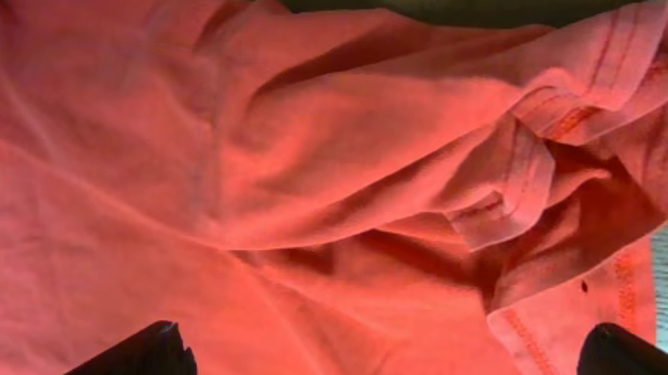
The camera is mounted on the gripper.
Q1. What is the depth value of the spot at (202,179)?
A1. 22.5 cm

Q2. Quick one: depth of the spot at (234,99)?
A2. 21.0 cm

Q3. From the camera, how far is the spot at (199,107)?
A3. 22.7 cm

